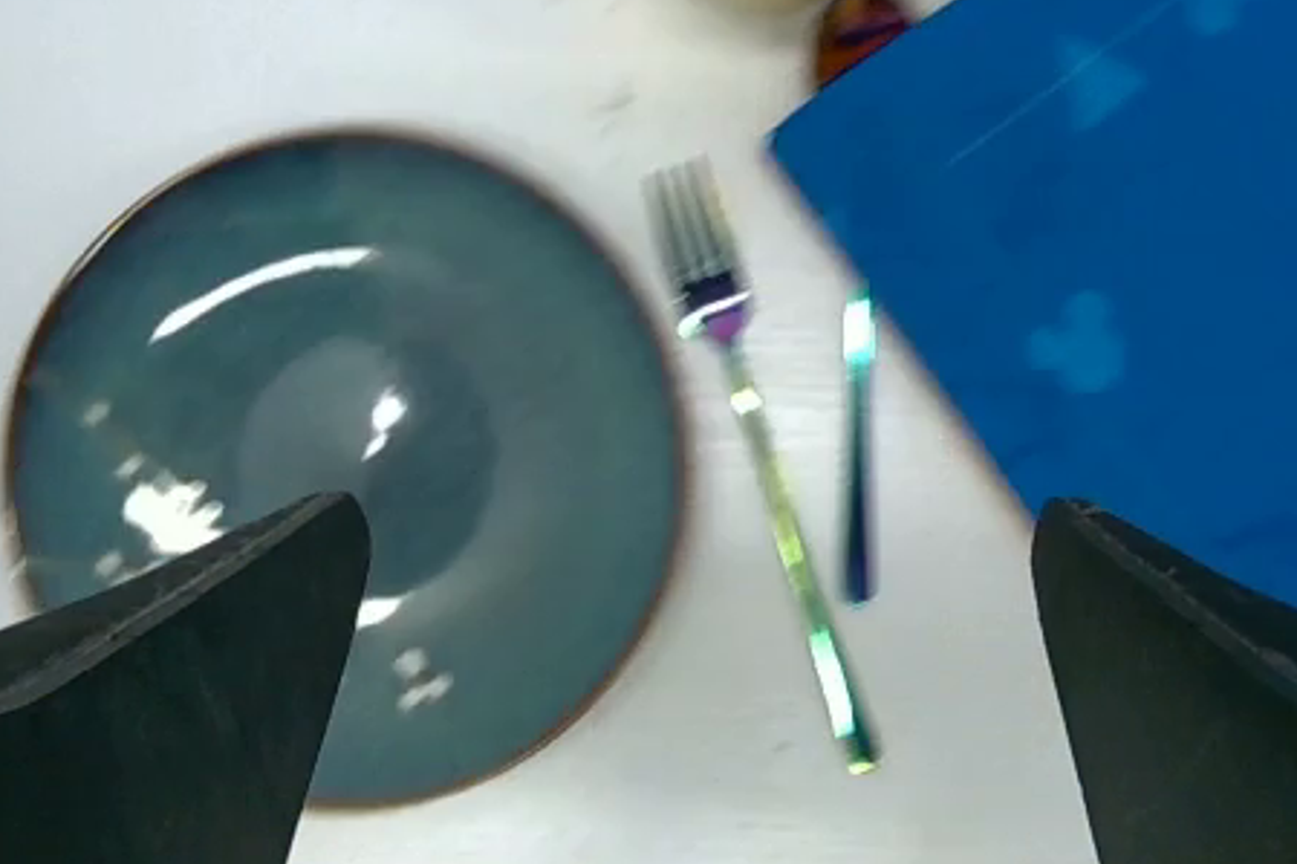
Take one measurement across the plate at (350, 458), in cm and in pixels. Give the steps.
True size: about 21.2 cm
Edge pixels: (83, 256), (635, 643)
Apparent size = sqrt((635 - 83)^2 + (643 - 256)^2) = 674 px
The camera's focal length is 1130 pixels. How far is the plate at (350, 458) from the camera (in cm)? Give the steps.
Distance = focal length * true size / apparent size = 1130 * 21.2 / 674 = 35.5 cm
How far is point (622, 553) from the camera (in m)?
0.359
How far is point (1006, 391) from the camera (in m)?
0.384
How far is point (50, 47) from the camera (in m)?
0.386
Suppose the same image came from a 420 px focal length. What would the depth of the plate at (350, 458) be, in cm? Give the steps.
Distance = focal length * true size / apparent size = 420 * 21.2 / 674 = 13.2 cm
